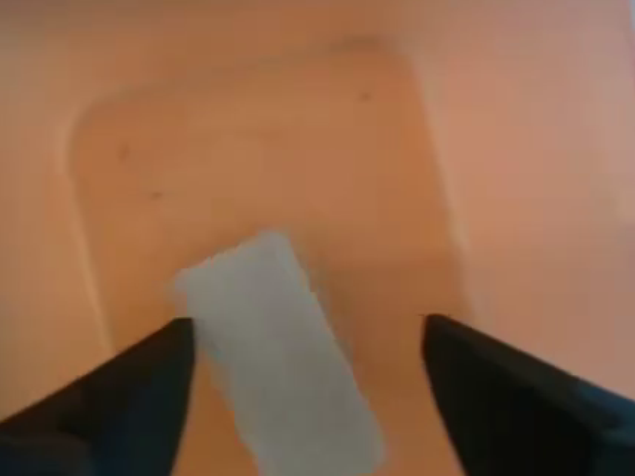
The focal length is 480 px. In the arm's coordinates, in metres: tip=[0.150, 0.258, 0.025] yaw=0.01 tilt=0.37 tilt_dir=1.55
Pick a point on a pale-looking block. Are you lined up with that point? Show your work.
Pale-looking block: pixel (281, 361)
Spot straight below the gripper: (300, 330)
Gap right in the picture ≈ -0.006 m
Gap up in the picture ≈ -0.008 m
Picture right, in the arm's axes = (cos(yaw), sin(yaw)) = (cos(0.01), sin(0.01)) = (1.000, 0.010)
Picture up, in the arm's axes = (-sin(yaw), cos(yaw)) = (-0.010, 1.000)
Move = gap right × picture right + gap up × picture up = -0.006 × (1.000, 0.010) + (-0.008) × (-0.010, 1.000) = (-0.006, -0.008) m
New position = tip + move = (0.150, 0.258) + (-0.006, -0.008) = (0.144, 0.250) m
Distance to move = √((-0.006)² + (-0.008)²) = 0.010 m
Lined up (within 0.02 m)? 0.010 < 0.02, so yes
